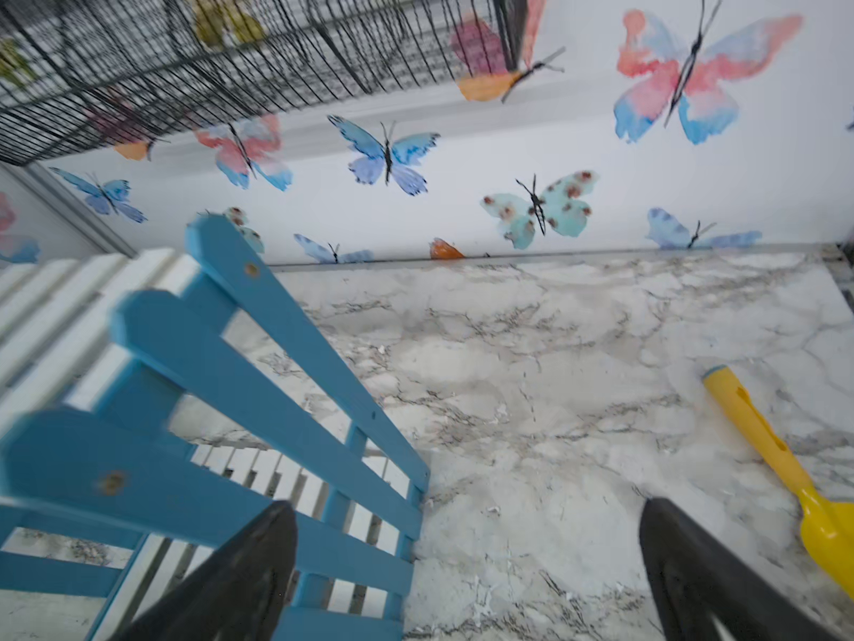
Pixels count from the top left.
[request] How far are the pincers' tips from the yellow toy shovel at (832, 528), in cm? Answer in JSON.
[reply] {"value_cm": 33.2}
